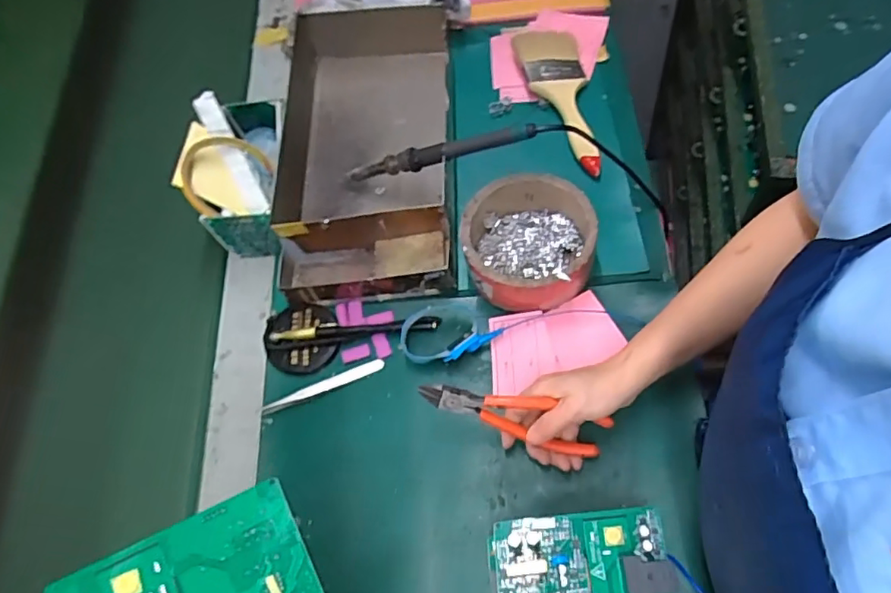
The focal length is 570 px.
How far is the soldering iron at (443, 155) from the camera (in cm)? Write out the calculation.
Opposite edges: (349, 172), (536, 134)
True size across the line of sight ~ 18.2 cm
Size in pixels = sqrt((536 - 349)**2 + (172 - 134)**2) = 191 px
Depth = focal length * true size / size in pixels = 570 * 18.2 / 191 = 54.3 cm
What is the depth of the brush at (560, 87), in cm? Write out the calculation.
Opposite edges: (543, 30), (592, 177)
True size across the line of sight ~ 17.2 cm
Size in pixels = sqrt((592 - 543)**2 + (177 - 30)**2) = 155 px
Depth = focal length * true size / size in pixels = 570 * 17.2 / 155 = 63.3 cm
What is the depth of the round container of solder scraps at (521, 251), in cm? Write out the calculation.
Opposite edges: (527, 174), (527, 311)
True size across the line of sight ~ 13.0 cm
Size in pixels = 311 - 174 = 137 px
Depth = focal length * true size / size in pixels = 570 * 13.0 / 137 = 54.1 cm
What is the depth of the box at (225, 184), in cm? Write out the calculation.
Opposite edges: (239, 103), (242, 256)
True size across the line of sight ~ 15.2 cm
Size in pixels = sqrt((242 - 239)**2 + (256 - 103)**2) = 153 px
Depth = focal length * true size / size in pixels = 570 * 15.2 / 153 = 56.6 cm
